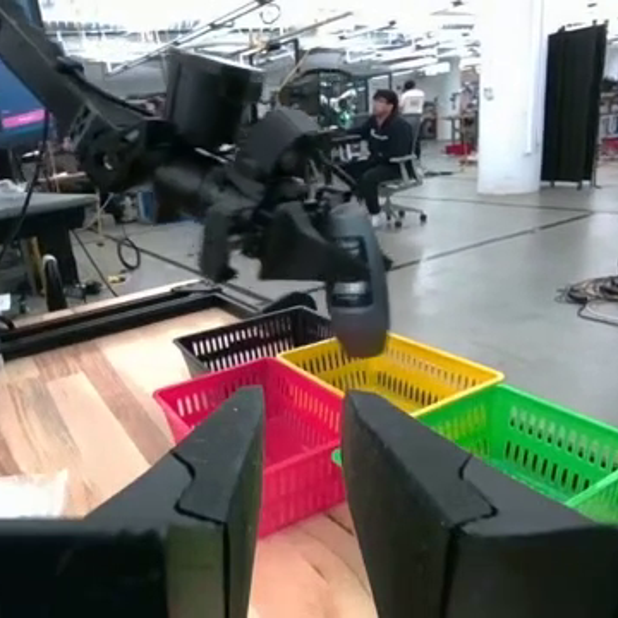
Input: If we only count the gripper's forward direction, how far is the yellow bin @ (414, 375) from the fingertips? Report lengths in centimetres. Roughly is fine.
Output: about 34 centimetres
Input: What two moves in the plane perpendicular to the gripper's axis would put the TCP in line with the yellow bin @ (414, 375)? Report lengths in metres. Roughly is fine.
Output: right by 0.13 metres, then down by 0.17 metres
